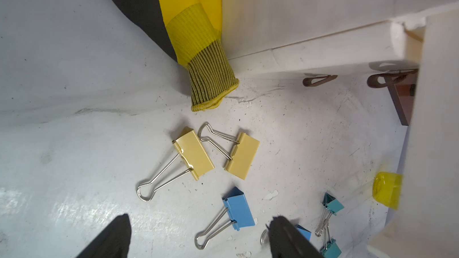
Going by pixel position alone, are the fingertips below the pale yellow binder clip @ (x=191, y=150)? Yes.
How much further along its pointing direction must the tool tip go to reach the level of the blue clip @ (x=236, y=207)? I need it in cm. 11.2 centimetres ahead.
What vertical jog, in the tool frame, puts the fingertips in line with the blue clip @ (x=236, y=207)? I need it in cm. The TCP, moving up or down in the gripper's frame to center on the blue clip @ (x=236, y=207), needs to go 12.4 centimetres down.
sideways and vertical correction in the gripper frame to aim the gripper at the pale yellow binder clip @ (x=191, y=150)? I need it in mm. The gripper should go 13 millimetres left and 33 millimetres down.
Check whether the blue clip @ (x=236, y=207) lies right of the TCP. Yes.
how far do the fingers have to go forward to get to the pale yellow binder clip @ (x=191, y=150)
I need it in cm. About 10.5 centimetres along the axis.
